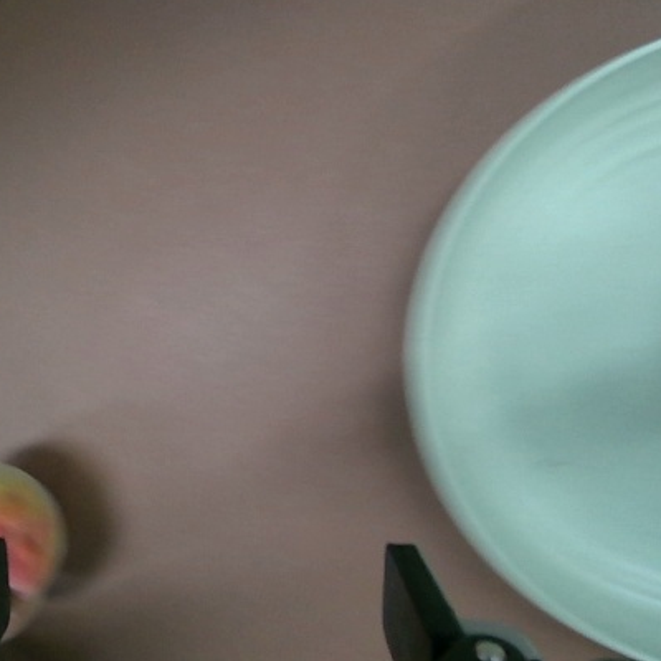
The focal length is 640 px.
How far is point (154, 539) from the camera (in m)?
0.317
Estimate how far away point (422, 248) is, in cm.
26.6
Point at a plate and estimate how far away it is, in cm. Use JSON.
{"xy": [587, 346], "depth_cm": 24.4}
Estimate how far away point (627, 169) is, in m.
0.235
